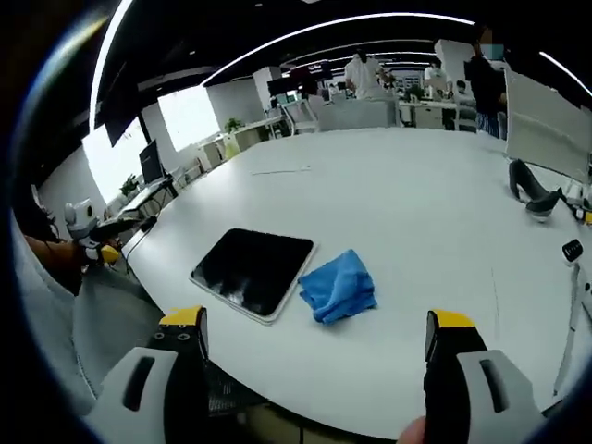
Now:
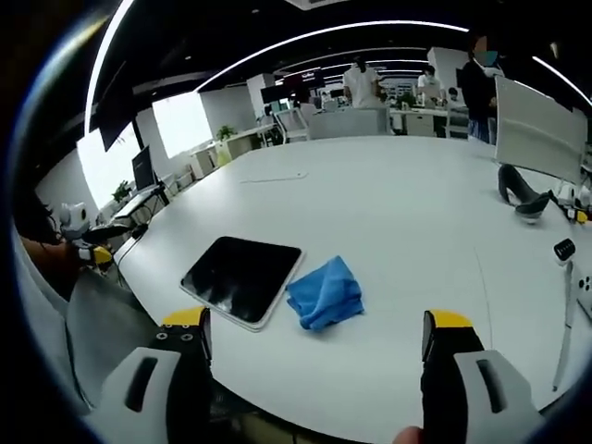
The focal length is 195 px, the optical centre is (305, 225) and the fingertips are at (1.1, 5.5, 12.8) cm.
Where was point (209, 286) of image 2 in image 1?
[220, 279]
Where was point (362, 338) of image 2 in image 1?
[373, 332]
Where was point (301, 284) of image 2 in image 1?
[313, 277]
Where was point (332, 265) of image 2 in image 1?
[346, 258]
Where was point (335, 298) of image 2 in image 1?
[348, 291]
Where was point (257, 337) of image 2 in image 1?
[269, 330]
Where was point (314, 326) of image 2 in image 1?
[326, 319]
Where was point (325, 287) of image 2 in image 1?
[339, 280]
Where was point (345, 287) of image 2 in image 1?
[358, 280]
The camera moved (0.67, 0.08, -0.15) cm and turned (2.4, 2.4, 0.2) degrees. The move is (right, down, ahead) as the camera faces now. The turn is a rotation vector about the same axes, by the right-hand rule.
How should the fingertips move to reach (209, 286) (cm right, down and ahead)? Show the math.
Same point in image 1: (220, 279)
Lens distortion: too large to triangulate
Estimated depth: about 30.8 cm
Right of the camera: about -17.3 cm
Down from the camera: about 11.0 cm
From the fingertips = (right, down, depth) - fingertips = (-17.3, 11.0, 30.8) - (1.1, 5.5, 12.8) = (-18.4, 5.5, 18.0) cm
Would the fingertips close on that exact spot? no
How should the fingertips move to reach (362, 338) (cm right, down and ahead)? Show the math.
Same point in image 1: (373, 332)
Lens distortion: too large to triangulate
Estimated depth: about 19.7 cm
Right of the camera: about 6.7 cm
Down from the camera: about 13.4 cm
From the fingertips = (right, down, depth) - fingertips = (6.7, 13.4, 19.7) - (1.1, 5.5, 12.8) = (5.6, 7.9, 6.9) cm
Would the fingertips close on that exact spot? no
